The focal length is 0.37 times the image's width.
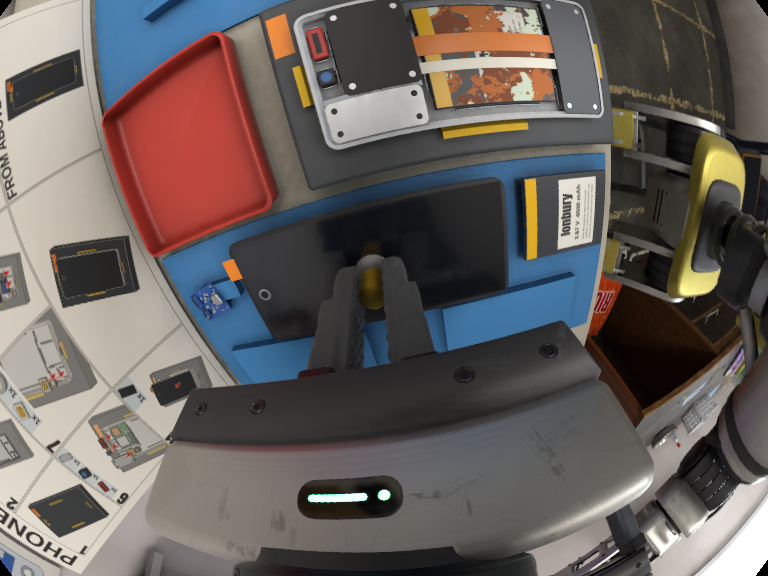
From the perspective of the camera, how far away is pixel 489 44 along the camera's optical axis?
0.10m

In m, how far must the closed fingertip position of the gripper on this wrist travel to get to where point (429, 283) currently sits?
0.04

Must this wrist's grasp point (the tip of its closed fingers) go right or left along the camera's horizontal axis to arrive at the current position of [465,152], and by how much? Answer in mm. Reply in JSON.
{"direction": "right", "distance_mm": 49}

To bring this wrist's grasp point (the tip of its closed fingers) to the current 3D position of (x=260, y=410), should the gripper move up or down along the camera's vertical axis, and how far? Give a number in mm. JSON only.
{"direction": "down", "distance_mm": 35}

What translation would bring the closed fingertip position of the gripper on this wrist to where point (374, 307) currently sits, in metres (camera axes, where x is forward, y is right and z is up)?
(-0.013, 0.001, -0.015)

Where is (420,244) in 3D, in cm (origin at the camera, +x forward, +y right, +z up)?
(15.6, 2.0, 2.4)

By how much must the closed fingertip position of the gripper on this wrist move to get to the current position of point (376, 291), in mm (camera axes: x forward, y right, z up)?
(-17, 3, -7)

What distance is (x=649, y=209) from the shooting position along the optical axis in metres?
0.34

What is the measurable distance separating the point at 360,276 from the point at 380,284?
0.03m

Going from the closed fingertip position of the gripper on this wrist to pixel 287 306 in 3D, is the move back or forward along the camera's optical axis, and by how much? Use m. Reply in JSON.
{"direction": "forward", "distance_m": 0.021}

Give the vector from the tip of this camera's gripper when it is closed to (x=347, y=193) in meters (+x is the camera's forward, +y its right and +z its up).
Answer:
(0.010, -0.016, 0.051)

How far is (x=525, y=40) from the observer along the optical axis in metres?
0.09

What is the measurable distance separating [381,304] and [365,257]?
3.2 centimetres

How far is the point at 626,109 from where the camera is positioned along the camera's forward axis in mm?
275

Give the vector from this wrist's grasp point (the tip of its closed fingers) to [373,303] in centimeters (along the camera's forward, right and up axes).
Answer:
(-1.4, 0.1, -1.3)

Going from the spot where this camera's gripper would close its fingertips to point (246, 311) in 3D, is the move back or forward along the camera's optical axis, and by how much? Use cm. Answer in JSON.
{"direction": "forward", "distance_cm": 5.2}

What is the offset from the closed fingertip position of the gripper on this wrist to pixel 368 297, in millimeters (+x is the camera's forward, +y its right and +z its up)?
(-16, -1, -10)

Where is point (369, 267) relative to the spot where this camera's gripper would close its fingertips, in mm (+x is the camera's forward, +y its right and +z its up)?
(4, -2, 6)

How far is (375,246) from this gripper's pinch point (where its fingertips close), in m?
0.02
